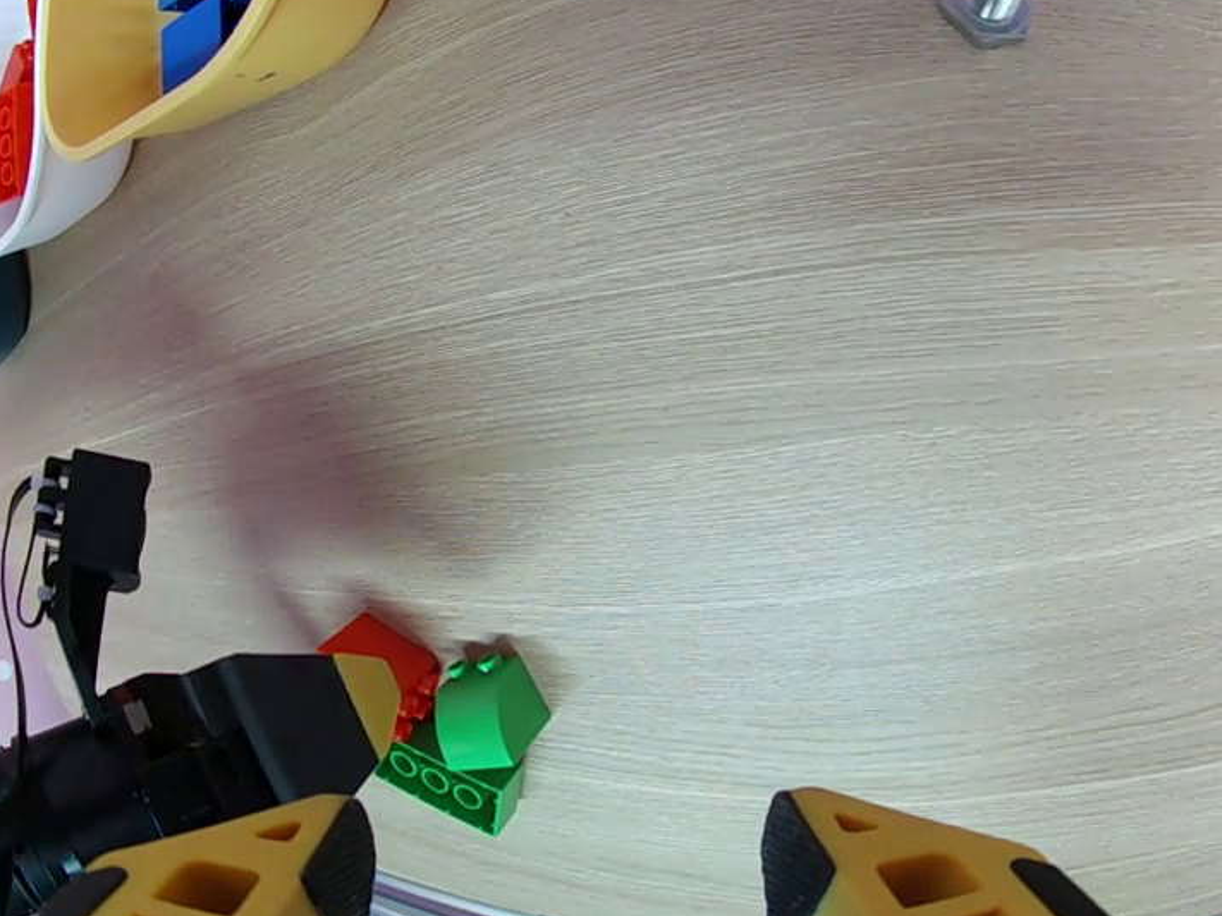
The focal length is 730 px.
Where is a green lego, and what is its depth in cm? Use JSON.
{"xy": [488, 703], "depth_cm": 24.5}
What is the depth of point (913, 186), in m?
0.157
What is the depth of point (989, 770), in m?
0.194
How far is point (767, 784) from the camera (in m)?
0.234
